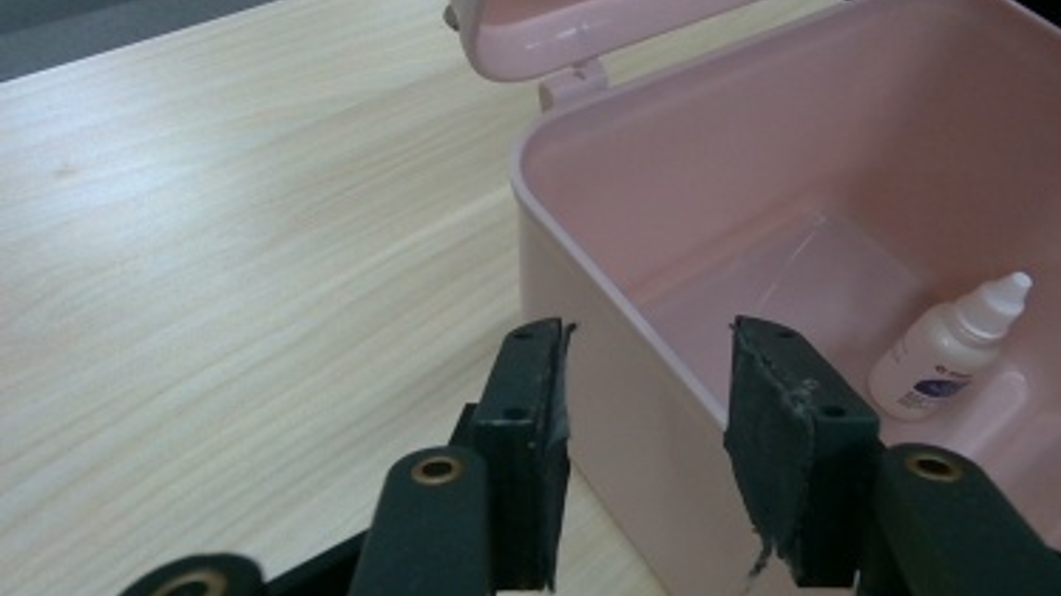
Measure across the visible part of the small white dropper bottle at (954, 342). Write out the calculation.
Actual span ≈ 2.9 cm
Edges: (924, 312), (980, 368)
Span in pixels = sqrt((980 - 924)^2 + (368 - 312)^2) = 79 px
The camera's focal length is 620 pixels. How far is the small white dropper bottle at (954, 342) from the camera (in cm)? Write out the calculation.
Depth = focal length * actual span / span in pixels = 620 * 2.9 / 79 = 22.8 cm
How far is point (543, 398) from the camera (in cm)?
7.9
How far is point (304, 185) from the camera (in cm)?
30.8
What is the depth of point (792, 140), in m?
0.285
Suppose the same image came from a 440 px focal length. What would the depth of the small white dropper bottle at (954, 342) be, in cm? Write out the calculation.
Depth = focal length * actual span / span in pixels = 440 * 2.9 / 79 = 16.2 cm
